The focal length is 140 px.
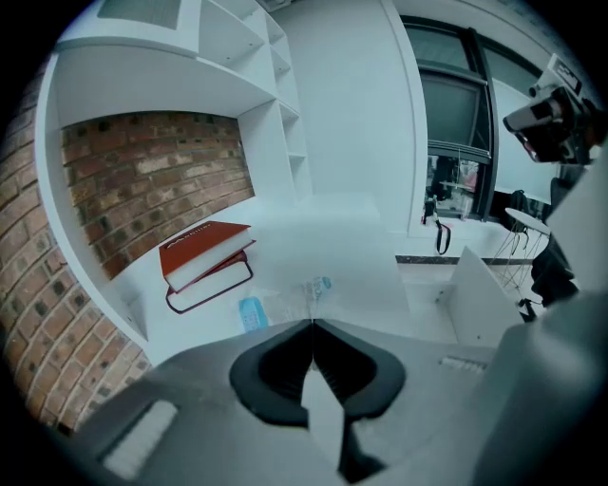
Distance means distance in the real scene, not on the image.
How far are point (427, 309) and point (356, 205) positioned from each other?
970 mm

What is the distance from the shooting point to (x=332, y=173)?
104.2 centimetres

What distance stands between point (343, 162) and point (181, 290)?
1.164 m

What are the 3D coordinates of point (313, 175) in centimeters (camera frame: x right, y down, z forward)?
(4.2, -57.7, 108.4)

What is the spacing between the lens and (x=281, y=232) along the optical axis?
1.386ft

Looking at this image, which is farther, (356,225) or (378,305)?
(356,225)

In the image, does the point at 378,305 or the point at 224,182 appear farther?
the point at 224,182

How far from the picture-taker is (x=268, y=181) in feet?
2.125

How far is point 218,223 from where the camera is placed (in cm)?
32.8

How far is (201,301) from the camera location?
203mm

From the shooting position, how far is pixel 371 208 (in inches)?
20.11

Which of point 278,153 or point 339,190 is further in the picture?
point 339,190

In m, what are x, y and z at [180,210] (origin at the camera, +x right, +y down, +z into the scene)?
(-0.475, -0.135, 0.421)

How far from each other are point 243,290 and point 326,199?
0.626m

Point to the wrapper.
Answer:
[286, 305]

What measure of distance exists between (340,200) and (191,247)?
2.054ft

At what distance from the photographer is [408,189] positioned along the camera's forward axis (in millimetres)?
940

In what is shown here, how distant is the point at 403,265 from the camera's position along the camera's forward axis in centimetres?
127.6
